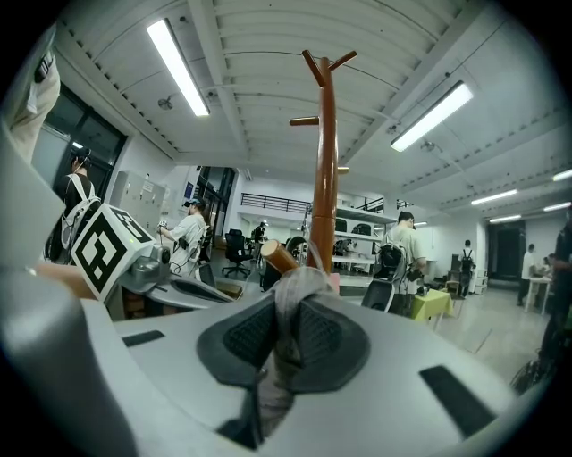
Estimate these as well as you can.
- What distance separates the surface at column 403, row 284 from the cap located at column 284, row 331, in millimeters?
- 1392 mm
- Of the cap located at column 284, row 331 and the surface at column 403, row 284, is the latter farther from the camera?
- Yep
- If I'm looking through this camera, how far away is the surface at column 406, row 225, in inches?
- 43.9 in
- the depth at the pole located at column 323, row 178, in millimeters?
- 174 mm
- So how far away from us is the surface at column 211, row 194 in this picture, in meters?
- 3.942 m
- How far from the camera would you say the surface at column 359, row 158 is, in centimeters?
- 208.6 cm
